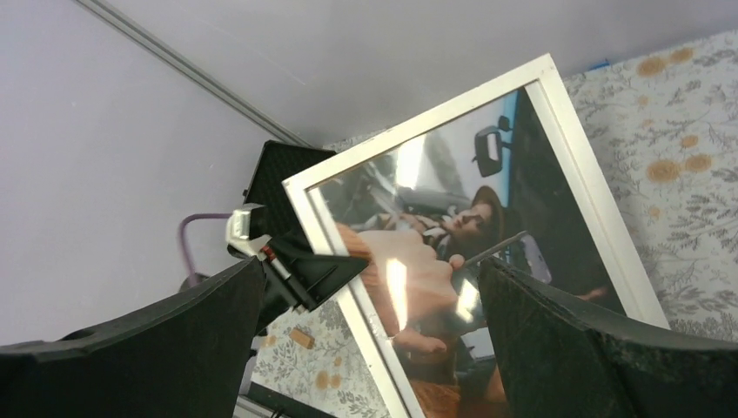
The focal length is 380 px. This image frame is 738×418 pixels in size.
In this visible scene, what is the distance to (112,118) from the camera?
815 mm

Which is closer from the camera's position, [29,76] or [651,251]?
[651,251]

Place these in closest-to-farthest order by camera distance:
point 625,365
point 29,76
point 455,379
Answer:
point 625,365 < point 455,379 < point 29,76

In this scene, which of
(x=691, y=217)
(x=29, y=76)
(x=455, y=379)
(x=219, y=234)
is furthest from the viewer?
(x=219, y=234)

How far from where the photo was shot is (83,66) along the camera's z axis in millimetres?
784

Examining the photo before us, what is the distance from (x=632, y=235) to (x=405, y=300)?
1.166 ft

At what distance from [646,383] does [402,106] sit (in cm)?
92.0

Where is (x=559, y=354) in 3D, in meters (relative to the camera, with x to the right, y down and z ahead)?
(0.041, 0.031, 0.083)

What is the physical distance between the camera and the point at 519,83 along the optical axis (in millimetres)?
414

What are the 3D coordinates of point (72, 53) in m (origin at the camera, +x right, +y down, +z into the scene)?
(-0.622, -0.331, 0.772)

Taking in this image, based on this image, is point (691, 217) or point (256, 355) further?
point (256, 355)

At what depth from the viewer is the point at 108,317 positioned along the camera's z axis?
2.555 ft

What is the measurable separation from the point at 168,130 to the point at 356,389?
73.3cm

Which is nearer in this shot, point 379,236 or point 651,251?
point 379,236

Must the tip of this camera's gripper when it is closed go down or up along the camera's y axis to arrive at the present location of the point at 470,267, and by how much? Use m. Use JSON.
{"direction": "down", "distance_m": 0.046}

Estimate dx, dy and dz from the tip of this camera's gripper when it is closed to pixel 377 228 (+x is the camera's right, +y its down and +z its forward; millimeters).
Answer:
(7, 0, 306)

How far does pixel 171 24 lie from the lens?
820 mm

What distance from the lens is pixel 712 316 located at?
1.485ft

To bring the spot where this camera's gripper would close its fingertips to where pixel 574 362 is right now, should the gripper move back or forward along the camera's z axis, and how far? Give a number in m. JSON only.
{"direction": "back", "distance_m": 0.073}

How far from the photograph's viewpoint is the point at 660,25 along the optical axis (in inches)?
23.64

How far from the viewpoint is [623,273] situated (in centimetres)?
41.2

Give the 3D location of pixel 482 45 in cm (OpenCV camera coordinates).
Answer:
(20.9, -31.8, 71.1)

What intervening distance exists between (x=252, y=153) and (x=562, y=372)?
1.076m

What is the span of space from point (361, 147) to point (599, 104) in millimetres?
478

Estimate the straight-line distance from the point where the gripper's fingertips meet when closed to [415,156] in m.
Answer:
0.309

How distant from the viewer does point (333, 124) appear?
1.066m

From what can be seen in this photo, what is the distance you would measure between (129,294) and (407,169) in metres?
0.715
